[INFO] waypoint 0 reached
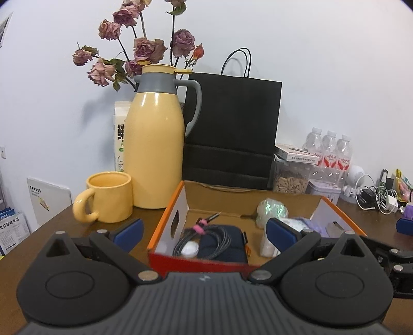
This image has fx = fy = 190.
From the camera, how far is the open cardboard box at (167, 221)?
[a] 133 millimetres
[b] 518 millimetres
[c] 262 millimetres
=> c
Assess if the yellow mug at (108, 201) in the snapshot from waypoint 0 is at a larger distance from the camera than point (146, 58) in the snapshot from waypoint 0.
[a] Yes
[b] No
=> b
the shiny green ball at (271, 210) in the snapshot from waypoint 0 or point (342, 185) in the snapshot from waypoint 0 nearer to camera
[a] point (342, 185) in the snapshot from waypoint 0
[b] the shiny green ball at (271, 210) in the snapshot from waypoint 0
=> b
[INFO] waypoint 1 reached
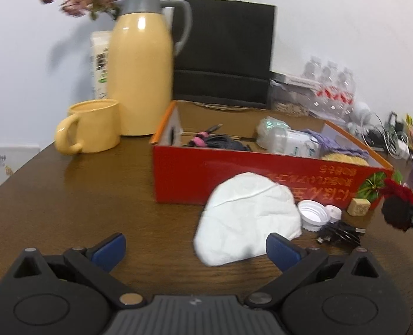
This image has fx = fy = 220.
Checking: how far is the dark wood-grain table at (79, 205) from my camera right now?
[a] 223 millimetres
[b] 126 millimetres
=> a
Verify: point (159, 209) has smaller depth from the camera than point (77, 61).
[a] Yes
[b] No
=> a
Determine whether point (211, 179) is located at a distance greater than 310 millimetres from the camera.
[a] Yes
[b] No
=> b
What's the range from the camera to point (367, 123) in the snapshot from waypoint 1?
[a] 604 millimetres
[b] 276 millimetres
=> a
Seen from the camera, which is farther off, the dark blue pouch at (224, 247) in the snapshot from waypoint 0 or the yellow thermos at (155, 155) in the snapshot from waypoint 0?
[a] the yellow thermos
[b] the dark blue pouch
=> a
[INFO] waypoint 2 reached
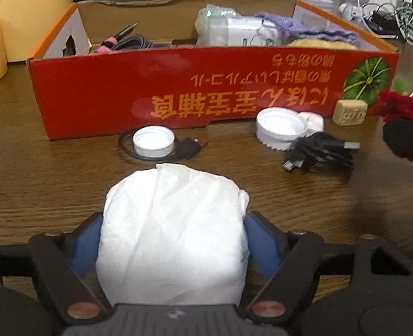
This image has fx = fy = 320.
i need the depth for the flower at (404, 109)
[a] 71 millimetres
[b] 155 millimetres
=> b
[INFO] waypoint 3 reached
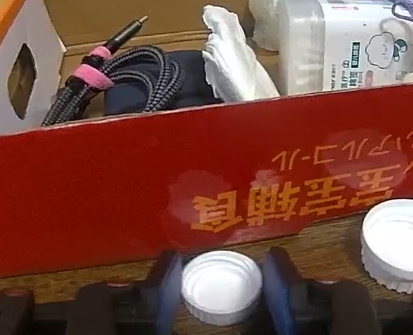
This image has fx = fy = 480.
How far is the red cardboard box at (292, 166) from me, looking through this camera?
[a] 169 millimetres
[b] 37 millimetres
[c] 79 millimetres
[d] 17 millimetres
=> a
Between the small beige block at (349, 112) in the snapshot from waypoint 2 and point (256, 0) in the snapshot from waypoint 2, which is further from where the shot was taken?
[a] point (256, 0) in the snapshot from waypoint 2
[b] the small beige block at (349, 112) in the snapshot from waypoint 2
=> a
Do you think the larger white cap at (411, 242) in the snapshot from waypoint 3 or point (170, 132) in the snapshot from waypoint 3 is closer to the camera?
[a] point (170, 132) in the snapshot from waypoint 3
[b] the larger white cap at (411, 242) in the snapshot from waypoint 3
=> a
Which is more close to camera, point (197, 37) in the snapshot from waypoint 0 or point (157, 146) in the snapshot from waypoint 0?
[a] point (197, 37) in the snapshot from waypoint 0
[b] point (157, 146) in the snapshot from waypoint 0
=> b
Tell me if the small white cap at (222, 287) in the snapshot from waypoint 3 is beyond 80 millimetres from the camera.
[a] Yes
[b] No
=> a
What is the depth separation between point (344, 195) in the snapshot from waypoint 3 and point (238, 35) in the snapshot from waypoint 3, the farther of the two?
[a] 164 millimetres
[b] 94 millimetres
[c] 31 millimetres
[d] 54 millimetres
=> c
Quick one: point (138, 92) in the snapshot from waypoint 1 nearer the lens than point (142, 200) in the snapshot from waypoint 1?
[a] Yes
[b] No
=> b
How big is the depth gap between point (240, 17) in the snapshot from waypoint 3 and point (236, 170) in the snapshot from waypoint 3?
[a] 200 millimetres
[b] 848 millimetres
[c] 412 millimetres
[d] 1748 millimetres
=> a
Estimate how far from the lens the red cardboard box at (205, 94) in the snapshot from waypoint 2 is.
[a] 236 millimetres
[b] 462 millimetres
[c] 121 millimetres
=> a
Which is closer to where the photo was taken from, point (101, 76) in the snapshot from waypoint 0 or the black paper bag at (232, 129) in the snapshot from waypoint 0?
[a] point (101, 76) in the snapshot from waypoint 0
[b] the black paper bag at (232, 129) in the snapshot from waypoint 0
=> a
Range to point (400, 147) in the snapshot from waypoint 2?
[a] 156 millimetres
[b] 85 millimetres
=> a
